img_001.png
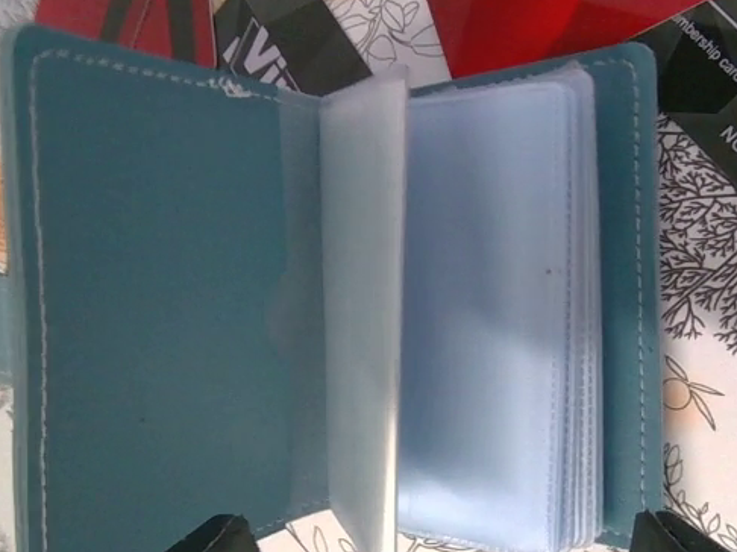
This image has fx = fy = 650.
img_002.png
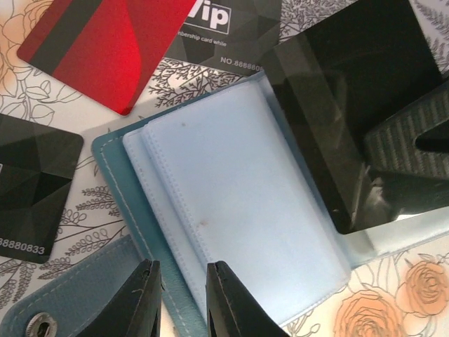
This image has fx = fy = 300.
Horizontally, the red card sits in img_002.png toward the left.
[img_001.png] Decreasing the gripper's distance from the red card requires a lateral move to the right.
